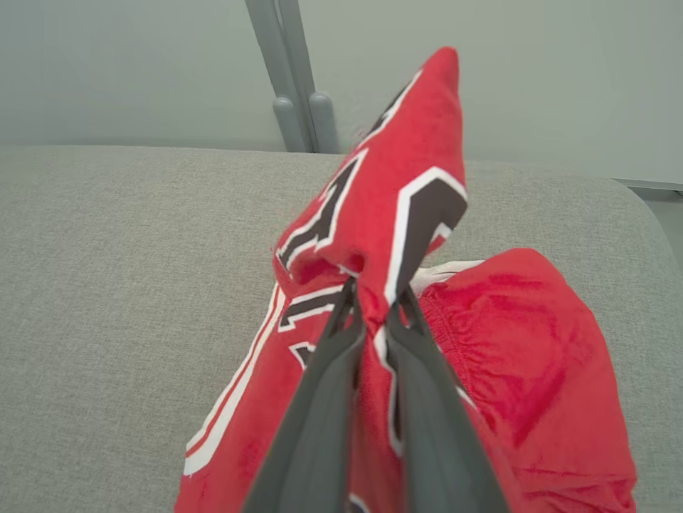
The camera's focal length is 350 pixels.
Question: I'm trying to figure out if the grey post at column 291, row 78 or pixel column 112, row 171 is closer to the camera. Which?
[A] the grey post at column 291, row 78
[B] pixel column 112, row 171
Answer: B

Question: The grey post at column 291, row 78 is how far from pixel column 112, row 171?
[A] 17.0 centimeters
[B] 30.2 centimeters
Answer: B

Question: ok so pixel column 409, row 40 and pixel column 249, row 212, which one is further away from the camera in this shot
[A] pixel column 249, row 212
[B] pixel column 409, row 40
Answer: B

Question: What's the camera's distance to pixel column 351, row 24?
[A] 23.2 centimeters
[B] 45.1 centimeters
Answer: B

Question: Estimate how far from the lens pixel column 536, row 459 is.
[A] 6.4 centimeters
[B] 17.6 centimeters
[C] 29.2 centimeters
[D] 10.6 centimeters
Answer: B

